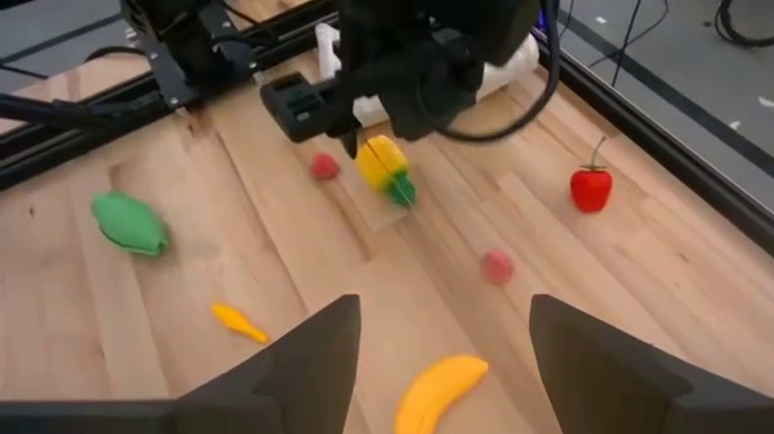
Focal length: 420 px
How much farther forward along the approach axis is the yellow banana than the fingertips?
16.2 cm.
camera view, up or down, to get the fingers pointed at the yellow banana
Down.
